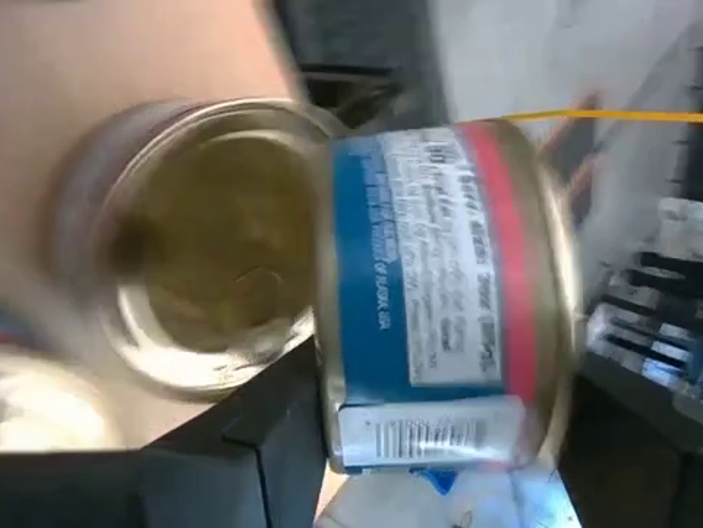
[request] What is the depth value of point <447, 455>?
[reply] approx. 3.3 in
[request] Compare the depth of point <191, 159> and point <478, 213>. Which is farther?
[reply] point <191, 159>
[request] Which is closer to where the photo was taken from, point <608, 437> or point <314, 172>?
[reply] point <608, 437>
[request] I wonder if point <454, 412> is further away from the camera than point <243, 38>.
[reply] no
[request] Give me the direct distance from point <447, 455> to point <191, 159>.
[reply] approx. 3.5 in
